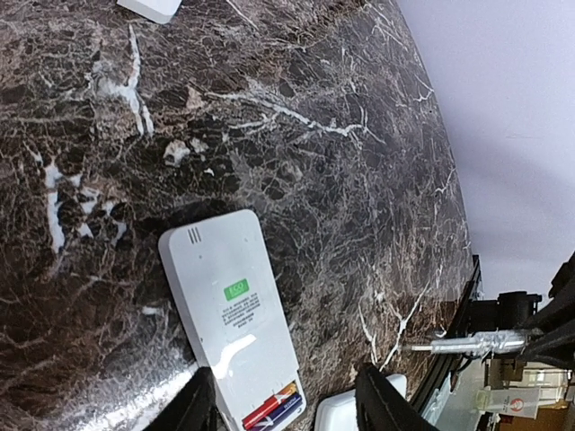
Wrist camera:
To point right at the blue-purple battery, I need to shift 0.5 centimetres left and 8.5 centimetres down.
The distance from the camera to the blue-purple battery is 15.6 centimetres.
